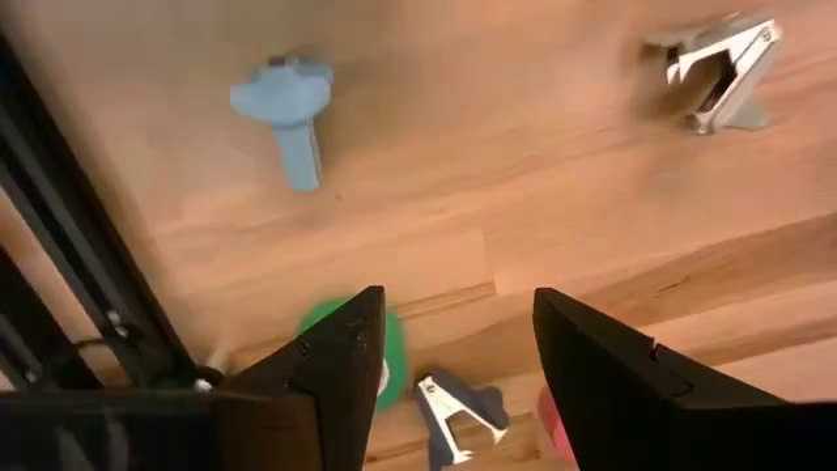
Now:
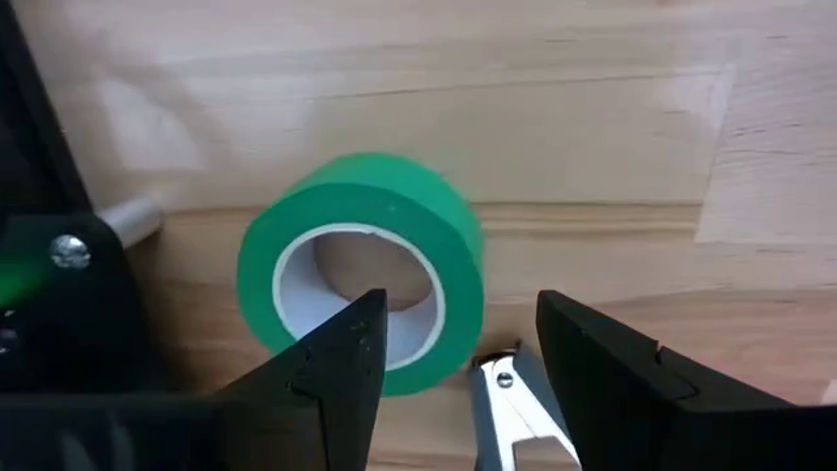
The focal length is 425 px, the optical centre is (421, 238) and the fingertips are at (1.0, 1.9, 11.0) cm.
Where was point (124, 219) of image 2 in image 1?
[217, 362]
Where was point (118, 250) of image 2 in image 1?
[222, 380]
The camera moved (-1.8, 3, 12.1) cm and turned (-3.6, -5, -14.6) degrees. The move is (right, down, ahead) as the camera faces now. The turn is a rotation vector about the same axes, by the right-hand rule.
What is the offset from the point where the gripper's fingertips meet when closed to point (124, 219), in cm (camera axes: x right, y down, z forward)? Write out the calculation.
Same point in image 1: (217, 362)
Lens distortion: small
Without the rotation = (217, 362) rotated by (3.6, 5, 14.6) degrees = (243, 282)
Shift in x = 243 - 124 = 119 px
Pixels from centre = 243 - 421 = -178 px
Depth = (focal length * move right - pixels from centre * move ahead) / shift = (425 * (-1.8) - (-178) * 12.1) / 119 = (-765 - (-2153.8)) / 119 = 1388.8 / 119 = 11.7 cm
Right of the camera = (x - centre x) * depth / focal length = (124 - 421) * 11.7 / 425 = -8.2 cm
Down from the camera = (y - centre y) * depth / focal length = (219 - 238) * 11.7 / 425 = -0.5 cm
Offset = (right, down, depth) - fingertips = (-8.2, -0.5, 11.7) - (1.0, 1.9, 11.0) = (-9.2, -2.4, 0.7) cm
If I closed now, would that point be between the fingertips? no
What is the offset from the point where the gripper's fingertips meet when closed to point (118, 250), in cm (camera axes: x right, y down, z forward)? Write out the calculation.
Same point in image 1: (222, 380)
Lens distortion: small
Without the rotation = (222, 380) rotated by (3.6, 5, 14.6) degrees = (244, 299)
Shift in x = 244 - 118 = 126 px
Pixels from centre = 244 - 421 = -177 px
Depth = (focal length * move right - pixels from centre * move ahead) / shift = (425 * (-1.8) - (-177) * 12.1) / 126 = (-765 - (-2141.7)) / 126 = 1376.7 / 126 = 10.9 cm
Right of the camera ~ -7.9 cm
Down from the camera ~ 0.3 cm
Offset = (right, down, depth) - fingertips = (-7.9, 0.3, 10.9) - (1.0, 1.9, 11.0) = (-8.9, -1.6, -0.1) cm
If I closed now, would that point be between the fingertips? no
